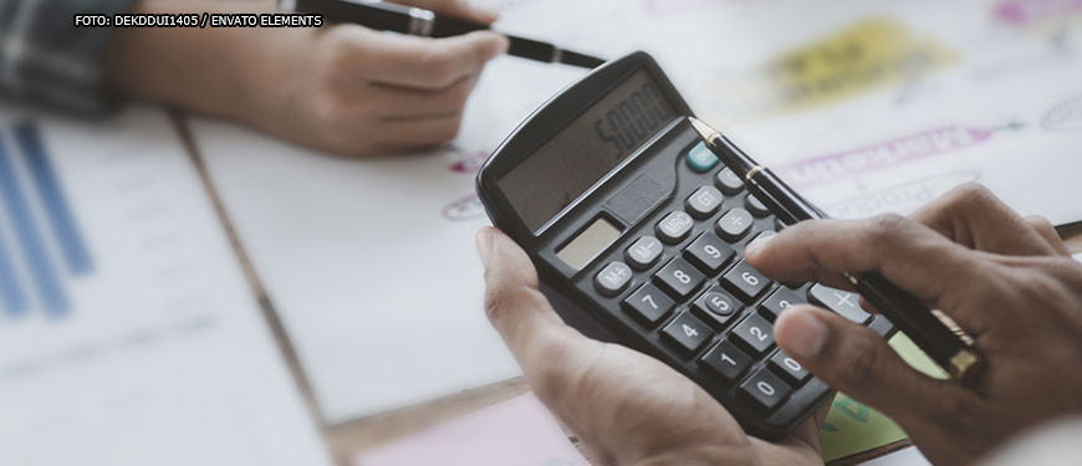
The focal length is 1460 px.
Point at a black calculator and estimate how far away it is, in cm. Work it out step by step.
Position in the image: (653, 242)
Edges: (537, 112), (806, 414)
Apparent size = √((806 - 537)² + (414 - 112)²) = 404 px
True size ≈ 14.7 cm
Depth = focal length × true size / apparent size = 1460 × 14.7 / 404 = 53.1 cm
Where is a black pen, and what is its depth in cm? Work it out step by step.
Position in the image: (867, 281)
Edges: (690, 119), (976, 375)
Apparent size = √((976 - 690)² + (375 - 119)²) = 384 px
True size ≈ 12.4 cm
Depth = focal length × true size / apparent size = 1460 × 12.4 / 384 = 47.1 cm
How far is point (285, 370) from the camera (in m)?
0.53
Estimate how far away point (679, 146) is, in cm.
56.1
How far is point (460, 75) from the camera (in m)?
0.61
